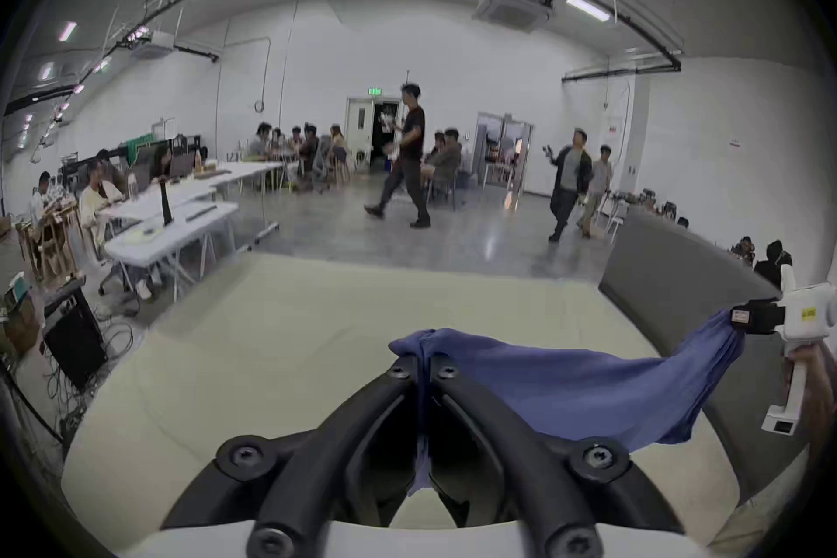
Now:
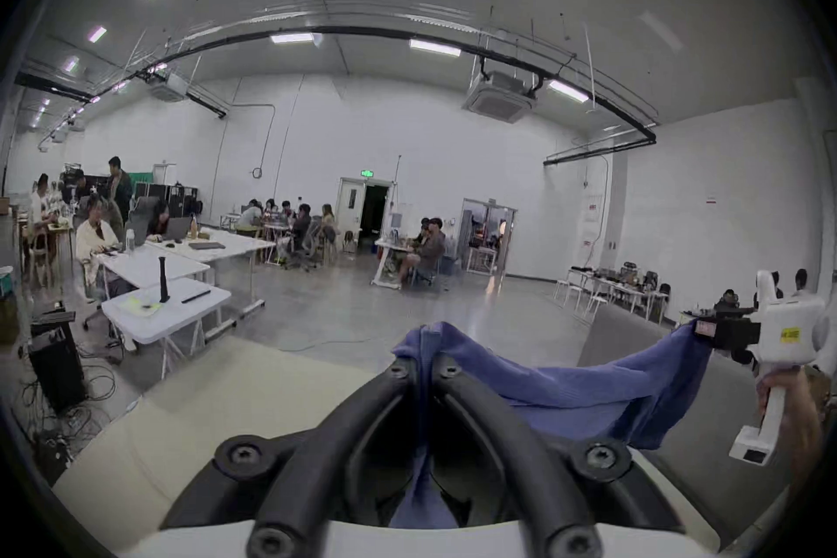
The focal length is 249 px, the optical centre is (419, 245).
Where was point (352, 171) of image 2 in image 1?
[359, 91]
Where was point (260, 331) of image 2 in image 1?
[275, 250]
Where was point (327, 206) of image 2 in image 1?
[335, 127]
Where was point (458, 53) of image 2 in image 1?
out of view
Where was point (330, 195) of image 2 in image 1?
[338, 116]
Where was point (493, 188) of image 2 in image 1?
[509, 103]
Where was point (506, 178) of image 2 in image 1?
[522, 93]
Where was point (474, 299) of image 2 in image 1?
[492, 214]
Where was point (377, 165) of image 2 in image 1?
[385, 82]
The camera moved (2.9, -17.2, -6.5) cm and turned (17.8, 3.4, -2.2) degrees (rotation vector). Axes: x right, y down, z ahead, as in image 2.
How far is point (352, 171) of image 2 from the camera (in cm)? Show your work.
Same point in image 1: (359, 91)
Lens distortion: too large to triangulate
Depth ≈ 652.2 cm
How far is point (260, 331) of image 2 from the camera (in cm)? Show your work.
Same point in image 1: (275, 250)
Lens distortion: too large to triangulate
Depth ≈ 193.0 cm
